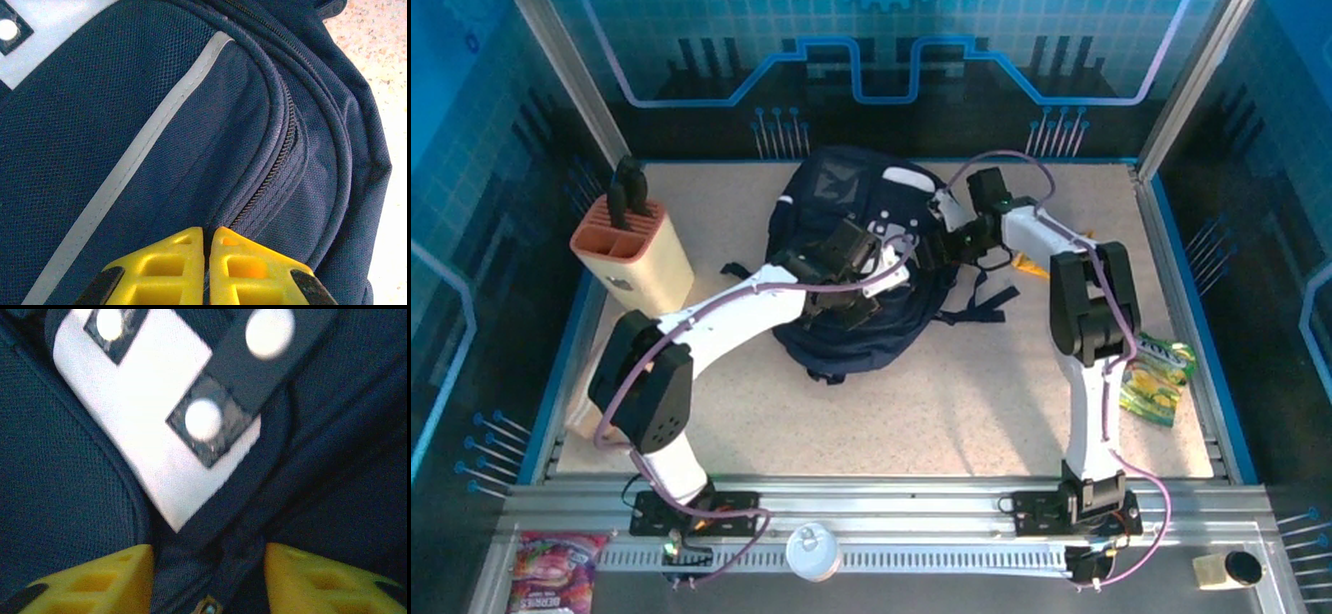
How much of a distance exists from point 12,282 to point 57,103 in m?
0.091

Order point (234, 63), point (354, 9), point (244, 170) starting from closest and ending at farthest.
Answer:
point (244, 170)
point (234, 63)
point (354, 9)

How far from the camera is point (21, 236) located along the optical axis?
120mm

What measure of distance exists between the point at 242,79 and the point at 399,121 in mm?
124

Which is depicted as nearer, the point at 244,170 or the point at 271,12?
the point at 244,170

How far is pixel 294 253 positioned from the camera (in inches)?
5.21

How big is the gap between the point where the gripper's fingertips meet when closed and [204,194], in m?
0.026

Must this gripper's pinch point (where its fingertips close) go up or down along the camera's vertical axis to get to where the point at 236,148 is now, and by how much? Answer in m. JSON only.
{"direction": "up", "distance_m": 0.036}

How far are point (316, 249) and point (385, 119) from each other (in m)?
0.107

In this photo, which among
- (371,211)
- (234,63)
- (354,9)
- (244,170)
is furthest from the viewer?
(354,9)

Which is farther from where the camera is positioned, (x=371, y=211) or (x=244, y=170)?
(x=371, y=211)

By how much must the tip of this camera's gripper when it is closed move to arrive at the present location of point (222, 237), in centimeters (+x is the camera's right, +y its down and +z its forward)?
(0.5, -0.6, -1.2)

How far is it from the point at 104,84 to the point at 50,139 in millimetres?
40

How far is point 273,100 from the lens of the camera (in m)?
0.120

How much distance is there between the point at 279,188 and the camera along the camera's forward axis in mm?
122

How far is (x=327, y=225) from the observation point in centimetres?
14.0

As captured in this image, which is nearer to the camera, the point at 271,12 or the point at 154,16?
the point at 154,16

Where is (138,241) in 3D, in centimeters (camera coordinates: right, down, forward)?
(-3.2, 4.4, 12.1)

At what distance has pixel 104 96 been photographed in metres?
0.131

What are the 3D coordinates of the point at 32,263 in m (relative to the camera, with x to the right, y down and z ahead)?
(-0.083, 0.055, 0.119)

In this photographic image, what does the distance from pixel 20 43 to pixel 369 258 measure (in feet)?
0.850

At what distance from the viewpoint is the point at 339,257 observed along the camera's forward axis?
145mm

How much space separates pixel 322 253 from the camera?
13.8 cm

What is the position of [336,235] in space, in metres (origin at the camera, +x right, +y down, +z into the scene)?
(0.081, 0.051, 0.149)

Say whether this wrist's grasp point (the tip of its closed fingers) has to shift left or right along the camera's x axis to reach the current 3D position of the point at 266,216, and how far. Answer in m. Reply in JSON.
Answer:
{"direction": "right", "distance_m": 0.030}

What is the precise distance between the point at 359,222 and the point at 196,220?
106 mm

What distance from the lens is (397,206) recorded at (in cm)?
16.9
